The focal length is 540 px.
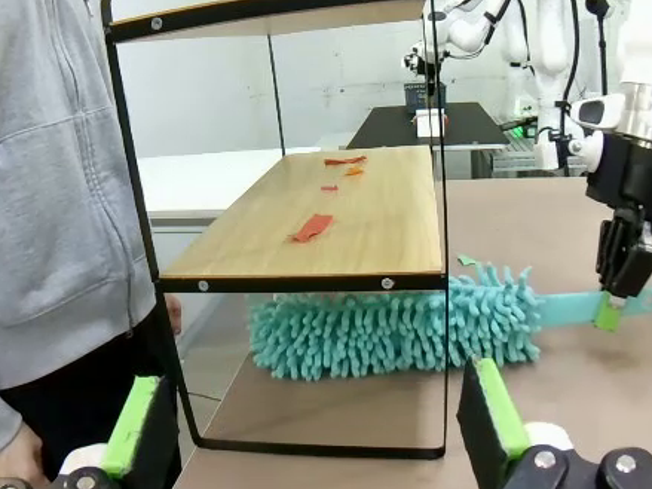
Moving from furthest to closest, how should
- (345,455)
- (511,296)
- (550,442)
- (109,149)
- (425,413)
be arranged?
(109,149)
(511,296)
(425,413)
(345,455)
(550,442)

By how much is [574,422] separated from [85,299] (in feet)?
1.630

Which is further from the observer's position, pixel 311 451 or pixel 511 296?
pixel 511 296

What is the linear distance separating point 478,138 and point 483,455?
6.671 ft

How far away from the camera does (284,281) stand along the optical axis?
14.04 inches

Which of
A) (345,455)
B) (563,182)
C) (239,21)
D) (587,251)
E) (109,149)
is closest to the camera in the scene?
(239,21)

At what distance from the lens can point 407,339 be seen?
0.503 metres

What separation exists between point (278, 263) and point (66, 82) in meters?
0.347

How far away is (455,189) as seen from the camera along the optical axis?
1043 millimetres

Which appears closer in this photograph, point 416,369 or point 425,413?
point 425,413

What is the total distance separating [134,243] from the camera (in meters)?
0.618

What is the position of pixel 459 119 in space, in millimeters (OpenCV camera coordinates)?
(621, -565, 2379)

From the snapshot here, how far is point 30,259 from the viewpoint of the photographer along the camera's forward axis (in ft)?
1.543

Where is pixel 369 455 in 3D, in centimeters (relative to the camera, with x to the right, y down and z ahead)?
(3.7, 16.8, 40.6)

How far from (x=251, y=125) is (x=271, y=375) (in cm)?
321.5

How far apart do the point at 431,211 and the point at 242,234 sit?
0.158m

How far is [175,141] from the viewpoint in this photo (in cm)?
240.2

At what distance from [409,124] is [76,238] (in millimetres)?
1948

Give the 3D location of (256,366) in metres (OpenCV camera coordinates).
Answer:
(-0.070, 0.126, 0.542)

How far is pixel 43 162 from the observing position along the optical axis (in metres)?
0.477

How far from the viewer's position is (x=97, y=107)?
1.878 ft

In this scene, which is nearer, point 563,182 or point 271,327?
point 271,327

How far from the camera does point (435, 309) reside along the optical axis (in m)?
0.487
